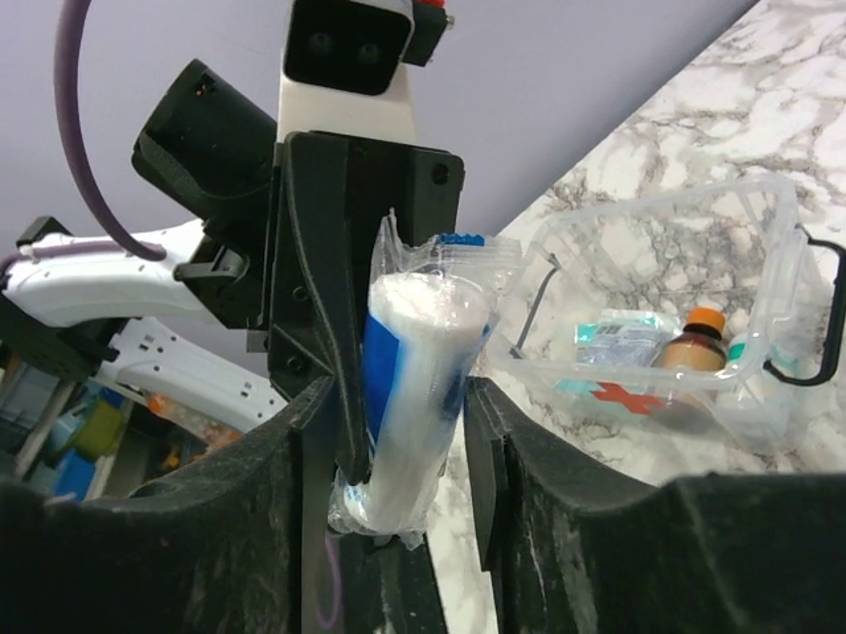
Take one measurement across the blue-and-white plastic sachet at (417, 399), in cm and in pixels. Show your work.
Actual size ~ 9.5 cm
Edges: (389, 533), (452, 234)
Size in the image = sqrt((452 - 389)**2 + (533 - 234)**2) = 306 px
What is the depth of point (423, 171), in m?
0.20
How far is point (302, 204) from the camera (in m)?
0.18
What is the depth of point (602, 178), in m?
0.68
